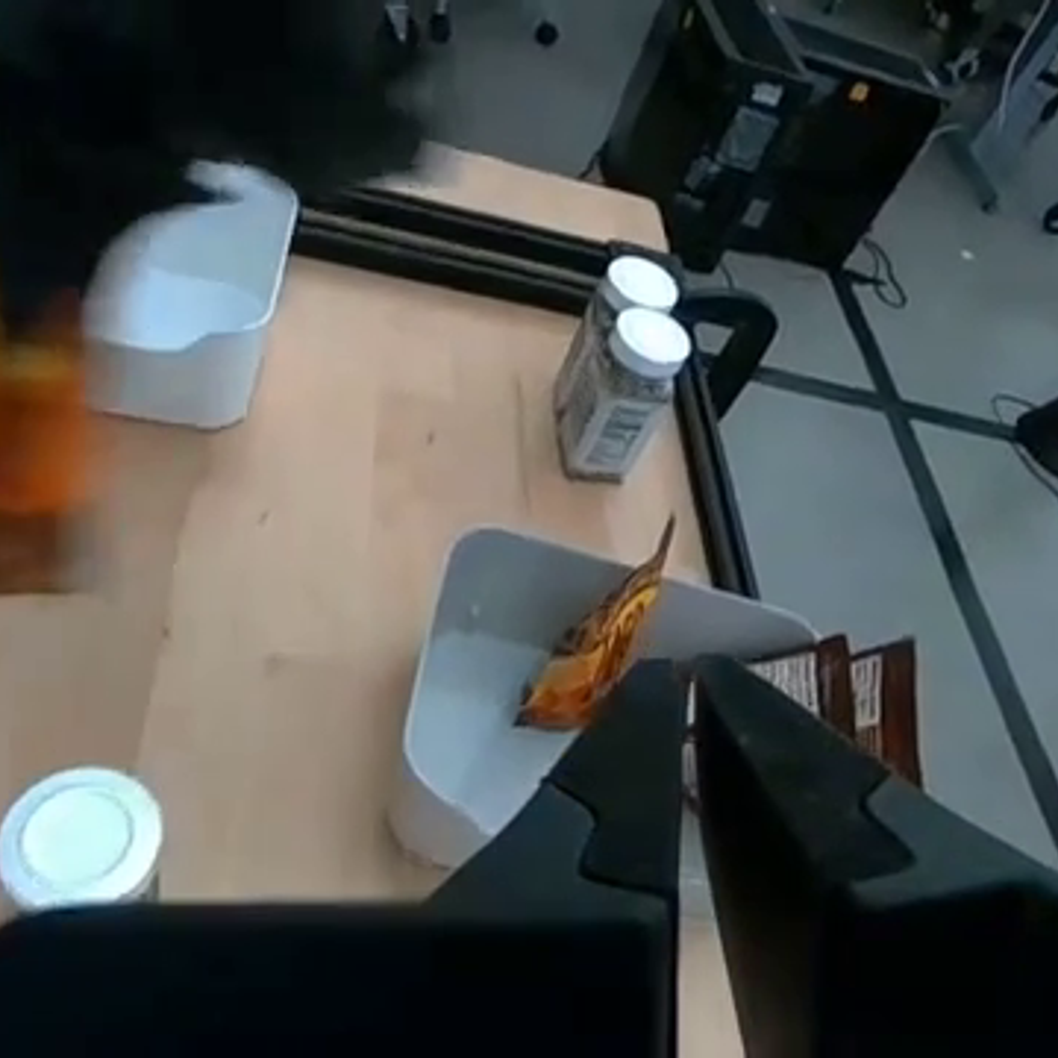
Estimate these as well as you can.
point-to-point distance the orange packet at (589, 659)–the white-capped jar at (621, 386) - 18 centimetres.
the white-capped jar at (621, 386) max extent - 11 centimetres.
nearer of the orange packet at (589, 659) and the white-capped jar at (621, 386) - The orange packet.
